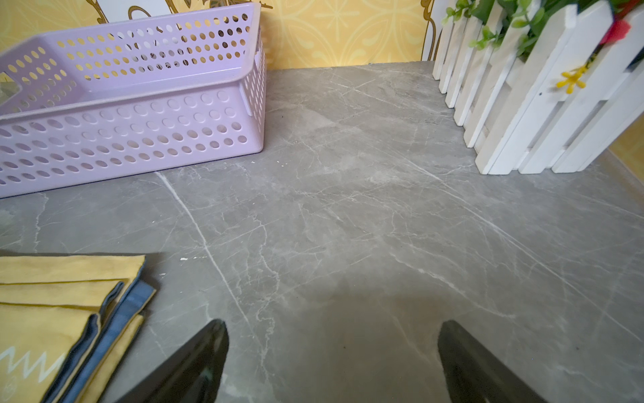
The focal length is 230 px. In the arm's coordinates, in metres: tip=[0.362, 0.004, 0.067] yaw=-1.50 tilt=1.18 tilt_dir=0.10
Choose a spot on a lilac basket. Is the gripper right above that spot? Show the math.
Lilac basket: pixel (122, 139)
Going straight down, the gripper lands at: (336, 359)
Gap right in the image ≈ -0.208 m
Gap up in the image ≈ 0.164 m
Image right, in the arm's axes = (cos(yaw), sin(yaw)) = (cos(-1.50), sin(-1.50)) = (0.071, -0.997)
Image up, in the arm's axes = (-sin(yaw), cos(yaw)) = (0.997, 0.071)
Move = gap right × image right + gap up × image up = -0.208 × (0.071, -0.997) + 0.164 × (0.997, 0.071) = (0.149, 0.219) m
Goal = tip + move = (0.362, 0.004) + (0.149, 0.219) = (0.511, 0.223) m
Length of the move = √(0.149² + 0.219²) = 0.265 m
Lined up (within 0.02 m)? 0.265 ≥ 0.02, so no
